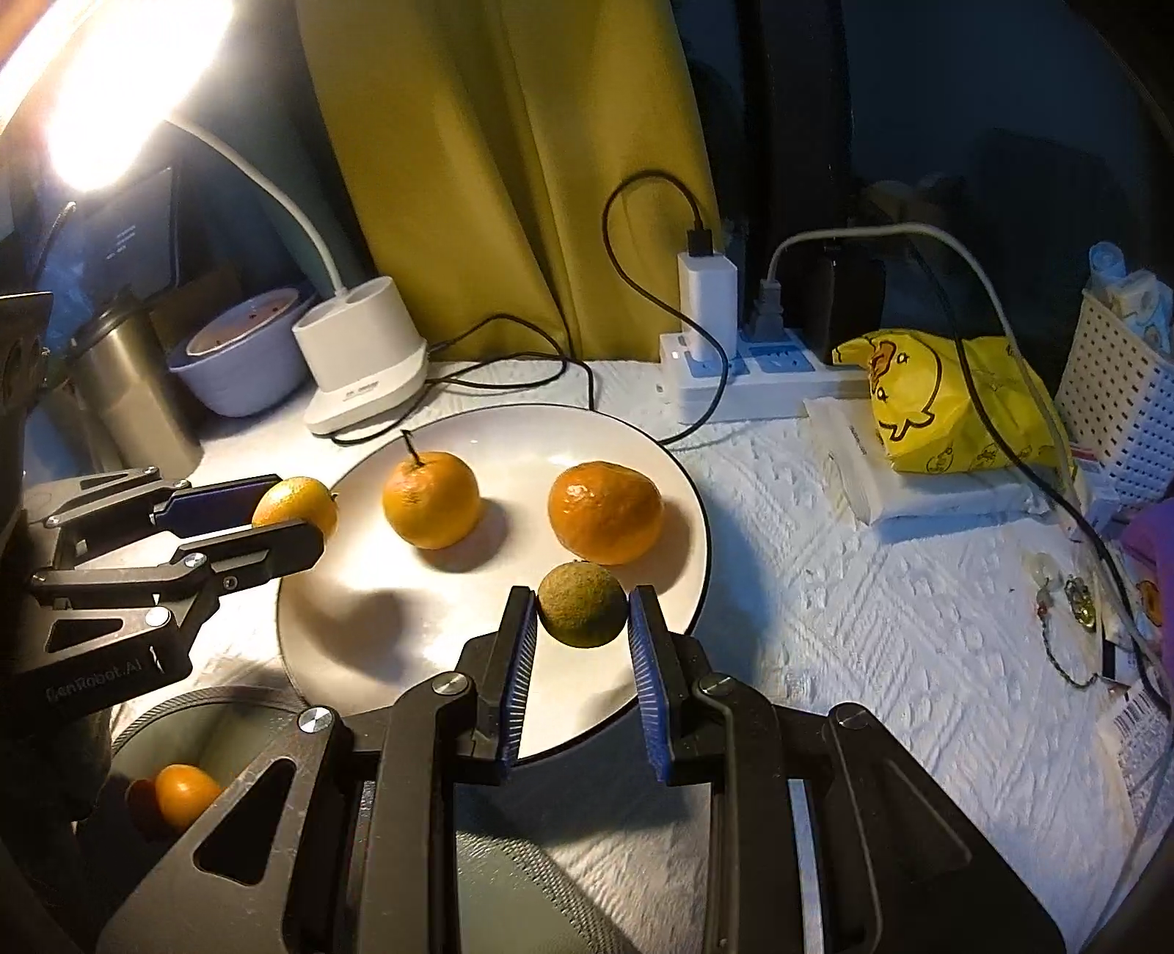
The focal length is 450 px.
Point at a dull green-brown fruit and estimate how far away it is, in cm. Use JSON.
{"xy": [582, 602], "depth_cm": 11.2}
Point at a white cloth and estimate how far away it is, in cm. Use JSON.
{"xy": [880, 573], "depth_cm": 15.8}
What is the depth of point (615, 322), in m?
0.298
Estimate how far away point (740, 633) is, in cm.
15.2
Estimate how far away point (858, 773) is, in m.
0.049
